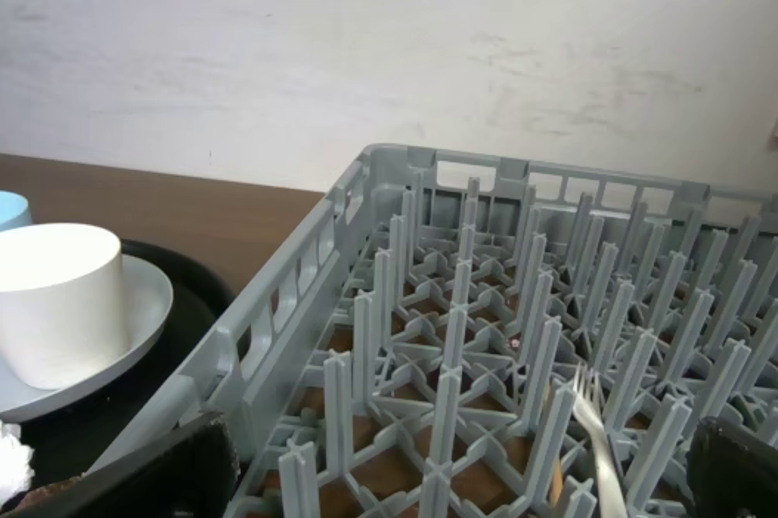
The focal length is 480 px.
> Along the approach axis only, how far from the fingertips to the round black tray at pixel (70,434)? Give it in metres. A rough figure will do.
approx. 0.13 m
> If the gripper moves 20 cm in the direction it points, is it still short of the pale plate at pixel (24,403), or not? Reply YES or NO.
NO
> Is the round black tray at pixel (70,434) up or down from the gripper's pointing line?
down
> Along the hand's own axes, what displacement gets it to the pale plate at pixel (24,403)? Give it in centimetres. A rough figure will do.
left by 24 cm, down by 11 cm, forward by 13 cm
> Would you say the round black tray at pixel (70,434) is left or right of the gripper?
left
